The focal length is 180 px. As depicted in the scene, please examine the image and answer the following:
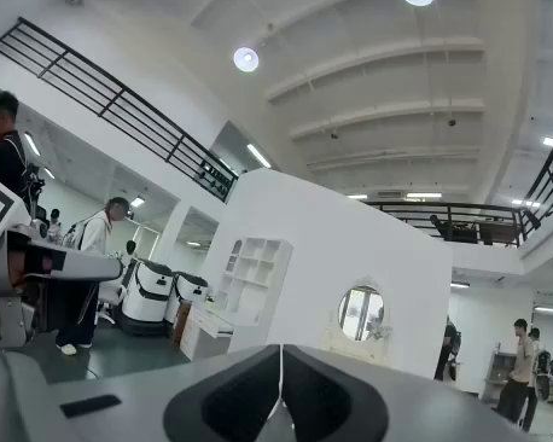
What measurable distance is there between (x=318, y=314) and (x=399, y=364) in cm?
96.0

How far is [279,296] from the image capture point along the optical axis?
2.195m

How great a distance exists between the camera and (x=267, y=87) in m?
5.051

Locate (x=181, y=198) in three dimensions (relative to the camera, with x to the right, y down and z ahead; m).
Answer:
(-1.865, -0.483, 3.430)

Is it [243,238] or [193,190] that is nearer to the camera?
[243,238]

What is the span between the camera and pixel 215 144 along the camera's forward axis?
4684mm

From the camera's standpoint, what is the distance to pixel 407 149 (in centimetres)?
456.7

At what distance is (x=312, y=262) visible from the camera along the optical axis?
7.116 ft

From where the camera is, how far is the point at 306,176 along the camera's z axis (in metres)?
6.678

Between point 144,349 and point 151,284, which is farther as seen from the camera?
point 151,284

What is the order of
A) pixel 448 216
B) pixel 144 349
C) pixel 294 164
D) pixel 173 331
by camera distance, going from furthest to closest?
pixel 294 164 → pixel 448 216 → pixel 173 331 → pixel 144 349

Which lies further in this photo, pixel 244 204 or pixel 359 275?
pixel 244 204

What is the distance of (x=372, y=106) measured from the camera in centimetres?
423.4

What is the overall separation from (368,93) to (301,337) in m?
5.480

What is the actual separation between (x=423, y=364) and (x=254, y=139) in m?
5.588

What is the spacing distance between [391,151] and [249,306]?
18.530 feet

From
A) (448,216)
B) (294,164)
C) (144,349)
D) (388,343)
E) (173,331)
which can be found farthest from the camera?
(294,164)

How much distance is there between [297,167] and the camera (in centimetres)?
629.8

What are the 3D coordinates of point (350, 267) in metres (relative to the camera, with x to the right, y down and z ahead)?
(0.815, 0.492, 1.856)

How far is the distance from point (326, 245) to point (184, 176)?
3063 millimetres

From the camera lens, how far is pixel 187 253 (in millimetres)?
6142

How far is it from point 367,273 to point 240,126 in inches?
184.76

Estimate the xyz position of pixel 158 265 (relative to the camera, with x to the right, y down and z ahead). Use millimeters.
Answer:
(-1752, 598, 2383)
